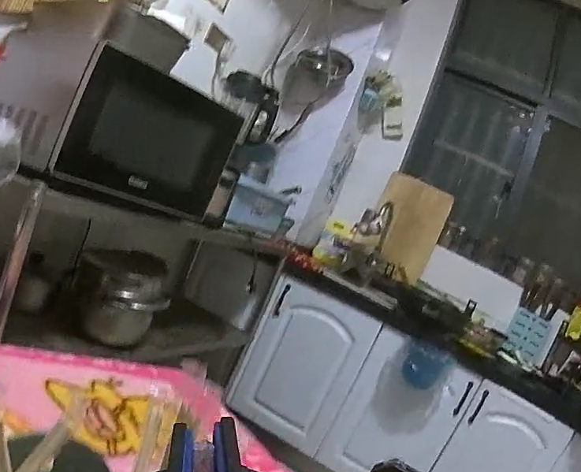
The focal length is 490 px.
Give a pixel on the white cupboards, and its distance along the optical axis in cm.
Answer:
[362, 366], 170.4 cm

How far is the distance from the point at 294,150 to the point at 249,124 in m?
0.820

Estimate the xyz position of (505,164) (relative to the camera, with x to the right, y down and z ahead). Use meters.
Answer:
(1.113, -0.402, 2.324)

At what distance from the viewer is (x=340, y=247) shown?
219.7 cm

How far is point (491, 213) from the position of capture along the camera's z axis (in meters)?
2.304

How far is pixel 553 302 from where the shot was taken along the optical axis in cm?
201.2

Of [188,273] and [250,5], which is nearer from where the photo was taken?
[250,5]

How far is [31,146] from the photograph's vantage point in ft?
2.618

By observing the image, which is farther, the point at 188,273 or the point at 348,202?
the point at 348,202

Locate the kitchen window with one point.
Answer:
[543,138]

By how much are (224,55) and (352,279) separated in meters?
1.068

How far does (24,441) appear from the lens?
0.223 metres

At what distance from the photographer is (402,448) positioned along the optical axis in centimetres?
161.8

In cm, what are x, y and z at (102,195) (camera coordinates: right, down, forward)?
(-35.4, -8.6, 88.1)

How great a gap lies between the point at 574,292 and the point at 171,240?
5.933 feet

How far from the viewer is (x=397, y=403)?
1645mm

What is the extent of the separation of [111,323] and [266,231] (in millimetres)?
778

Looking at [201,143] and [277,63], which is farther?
[277,63]

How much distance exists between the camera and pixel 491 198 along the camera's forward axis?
2.321m
